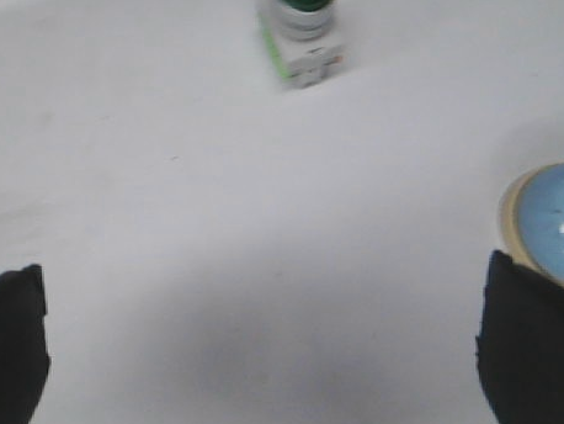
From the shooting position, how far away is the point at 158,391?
0.280 metres

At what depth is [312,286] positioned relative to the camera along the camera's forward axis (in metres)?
0.295

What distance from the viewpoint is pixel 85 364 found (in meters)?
0.278

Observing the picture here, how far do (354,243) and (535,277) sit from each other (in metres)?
0.207

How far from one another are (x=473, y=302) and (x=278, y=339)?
96 mm

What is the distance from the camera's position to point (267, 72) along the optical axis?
31.2 cm

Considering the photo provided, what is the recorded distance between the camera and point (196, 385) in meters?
0.282

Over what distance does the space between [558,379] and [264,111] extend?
0.241 m

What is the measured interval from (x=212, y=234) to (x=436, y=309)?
0.114 meters

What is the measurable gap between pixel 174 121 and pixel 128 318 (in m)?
0.098

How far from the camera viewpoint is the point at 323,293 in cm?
29.5

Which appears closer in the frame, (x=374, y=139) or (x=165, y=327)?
(x=165, y=327)

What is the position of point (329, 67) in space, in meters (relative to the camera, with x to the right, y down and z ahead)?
(0.025, -0.076, 0.315)

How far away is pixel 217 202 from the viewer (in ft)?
0.976

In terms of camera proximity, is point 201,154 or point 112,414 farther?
point 201,154

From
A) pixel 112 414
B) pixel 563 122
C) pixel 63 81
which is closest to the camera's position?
pixel 112 414

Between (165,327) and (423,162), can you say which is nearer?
(165,327)

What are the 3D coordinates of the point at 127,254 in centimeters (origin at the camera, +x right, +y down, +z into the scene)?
(-7.4, 2.0, 28.9)

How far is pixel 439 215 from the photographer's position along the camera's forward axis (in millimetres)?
306

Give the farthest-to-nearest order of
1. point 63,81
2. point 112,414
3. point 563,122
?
point 563,122 → point 63,81 → point 112,414

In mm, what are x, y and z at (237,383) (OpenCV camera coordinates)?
(-21, 78, 284)

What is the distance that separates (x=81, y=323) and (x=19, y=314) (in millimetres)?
200

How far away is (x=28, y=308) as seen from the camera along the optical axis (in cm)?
9.5
